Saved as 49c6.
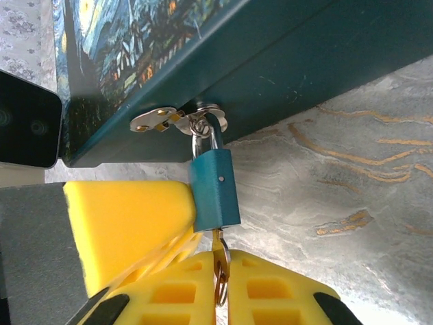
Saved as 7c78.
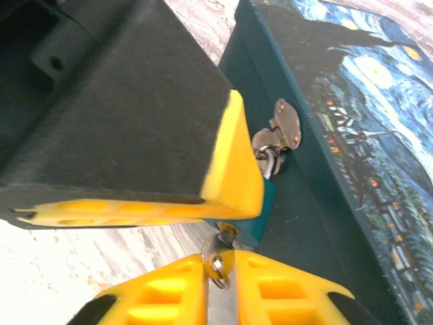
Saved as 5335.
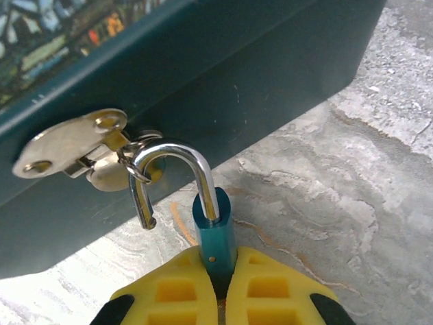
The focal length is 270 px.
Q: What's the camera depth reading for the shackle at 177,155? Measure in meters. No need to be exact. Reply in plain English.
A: About 0.07m.
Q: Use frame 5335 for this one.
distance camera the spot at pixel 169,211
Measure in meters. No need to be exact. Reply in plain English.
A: About 0.11m.
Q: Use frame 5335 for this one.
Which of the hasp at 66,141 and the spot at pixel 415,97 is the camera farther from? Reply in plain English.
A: The spot at pixel 415,97, it's more distant.
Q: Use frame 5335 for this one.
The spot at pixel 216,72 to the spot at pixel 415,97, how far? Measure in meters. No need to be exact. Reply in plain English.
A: Around 0.08m.
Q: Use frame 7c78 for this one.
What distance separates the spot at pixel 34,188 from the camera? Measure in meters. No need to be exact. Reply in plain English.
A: About 0.04m.
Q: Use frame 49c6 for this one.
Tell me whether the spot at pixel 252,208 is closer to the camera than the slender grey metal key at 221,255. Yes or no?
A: No.
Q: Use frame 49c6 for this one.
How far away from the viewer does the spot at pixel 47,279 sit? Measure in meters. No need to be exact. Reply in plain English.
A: Approximately 0.08m.
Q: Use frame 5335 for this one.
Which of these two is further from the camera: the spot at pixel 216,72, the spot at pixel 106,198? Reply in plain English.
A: Farther: the spot at pixel 106,198
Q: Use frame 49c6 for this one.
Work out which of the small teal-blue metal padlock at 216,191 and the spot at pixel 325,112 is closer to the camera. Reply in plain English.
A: Looks like the small teal-blue metal padlock at 216,191.
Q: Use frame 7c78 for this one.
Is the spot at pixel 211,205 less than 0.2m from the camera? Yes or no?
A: Yes.
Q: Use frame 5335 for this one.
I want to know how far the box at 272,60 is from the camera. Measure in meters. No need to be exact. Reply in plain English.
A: Close to 0.07m.
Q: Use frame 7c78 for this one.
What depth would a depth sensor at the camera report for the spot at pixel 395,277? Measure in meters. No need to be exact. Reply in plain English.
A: That's 0.09m.
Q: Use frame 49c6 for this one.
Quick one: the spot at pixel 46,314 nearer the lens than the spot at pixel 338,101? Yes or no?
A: Yes.
